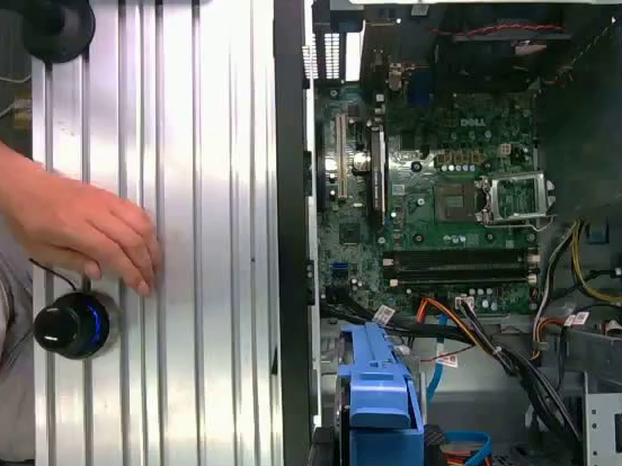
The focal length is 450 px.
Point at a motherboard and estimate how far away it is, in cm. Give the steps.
Position in the image: (427, 188)
Edges: (428, 295), (431, 103)
Size in the image = sqrt((431 - 428)**2 + (295 - 103)**2) = 192 px
True size ~ 20.2 cm
Distance = focal length * true size / size in the image = 450 * 20.2 / 192 = 47.3 cm
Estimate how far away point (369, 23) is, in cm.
36.0
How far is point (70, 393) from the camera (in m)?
0.47
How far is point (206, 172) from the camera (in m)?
0.48
